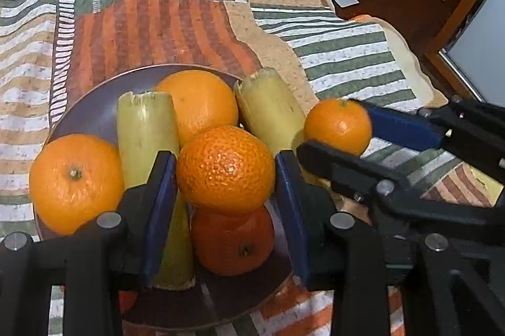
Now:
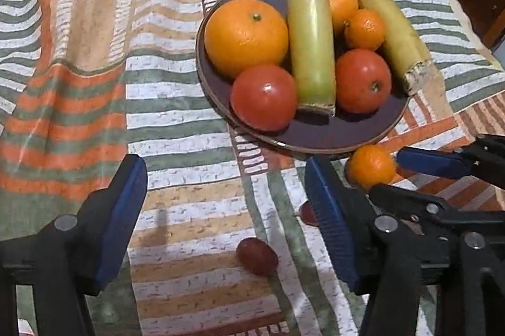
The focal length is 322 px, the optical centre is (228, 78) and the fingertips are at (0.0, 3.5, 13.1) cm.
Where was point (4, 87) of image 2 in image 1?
out of view
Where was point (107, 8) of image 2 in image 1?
out of view
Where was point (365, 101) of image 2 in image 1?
[236, 265]
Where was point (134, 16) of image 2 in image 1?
out of view
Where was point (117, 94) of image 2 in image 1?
out of view
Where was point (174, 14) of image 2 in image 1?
[18, 137]
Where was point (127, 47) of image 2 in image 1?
out of view
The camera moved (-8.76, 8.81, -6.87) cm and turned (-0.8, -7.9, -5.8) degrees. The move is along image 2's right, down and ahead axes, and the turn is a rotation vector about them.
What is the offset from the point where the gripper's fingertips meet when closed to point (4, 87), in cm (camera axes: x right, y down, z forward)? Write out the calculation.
Match in image 1: out of view, so can't triangulate
Estimated depth ~ 22.2 cm
Right of the camera ~ -18.8 cm
Down from the camera ~ 0.8 cm
From the fingertips = (right, down, depth) - fingertips = (-18.8, 0.8, 22.2) - (0.0, 3.5, 13.1) = (-18.8, -2.7, 9.1) cm
Between the fingers? no
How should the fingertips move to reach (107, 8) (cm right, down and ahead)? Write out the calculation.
Match in image 1: out of view, so can't triangulate
Estimated depth ~ 30.6 cm
Right of the camera ~ -12.3 cm
Down from the camera ~ -7.2 cm
From the fingertips = (right, down, depth) - fingertips = (-12.3, -7.2, 30.6) - (0.0, 3.5, 13.1) = (-12.3, -10.7, 17.5) cm
Between the fingers? no
